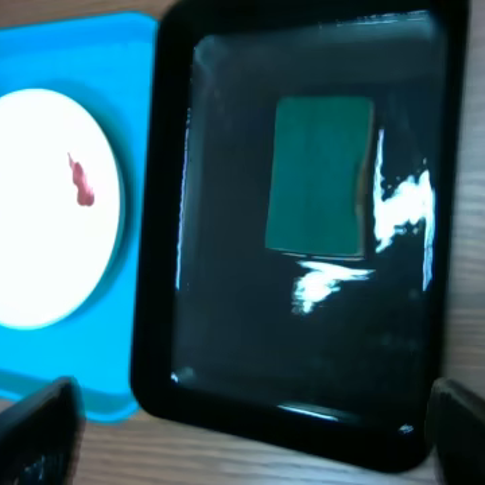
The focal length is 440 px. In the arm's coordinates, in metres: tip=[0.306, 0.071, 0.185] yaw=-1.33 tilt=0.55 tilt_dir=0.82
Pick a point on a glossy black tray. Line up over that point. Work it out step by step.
Glossy black tray: at (288, 341)
Spot straight below the gripper: (352, 304)
Offset right in the image: about -0.042 m
Offset up in the image: about -0.027 m
Image right, in the arm's axes = (cos(yaw), sin(yaw)) = (cos(-1.33), sin(-1.33)) = (0.238, -0.971)
Image up, in the arm's axes = (-sin(yaw), cos(yaw)) = (0.971, 0.238)
Move = offset right * image right + offset up * image up = -0.042 * (0.238, -0.971) + (-0.027) * (0.971, 0.238) = (-0.036, 0.034) m
Target = tip + move = (0.306, 0.071) + (-0.036, 0.034) = (0.270, 0.105) m
Length of the move = sqrt((-0.036)^2 + 0.034^2) = 0.050 m
Lined up to begin with (within 0.02 m)? 0.050 >= 0.02, so no
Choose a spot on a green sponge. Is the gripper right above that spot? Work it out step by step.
Green sponge: at (325, 125)
Spot straight below the gripper: (352, 304)
Offset right in the image: about -0.013 m
Offset up in the image: about 0.107 m
Image right, in the arm's axes = (cos(yaw), sin(yaw)) = (cos(-1.33), sin(-1.33)) = (0.238, -0.971)
Image up, in the arm's axes = (-sin(yaw), cos(yaw)) = (0.971, 0.238)
Move = offset right * image right + offset up * image up = -0.013 * (0.238, -0.971) + 0.107 * (0.971, 0.238) = (0.101, 0.038) m
Target = tip + move = (0.306, 0.071) + (0.101, 0.038) = (0.407, 0.109) m
Length of the move = sqrt(0.101^2 + 0.038^2) = 0.108 m
Lined up (within 0.02 m)? 0.108 >= 0.02, so no
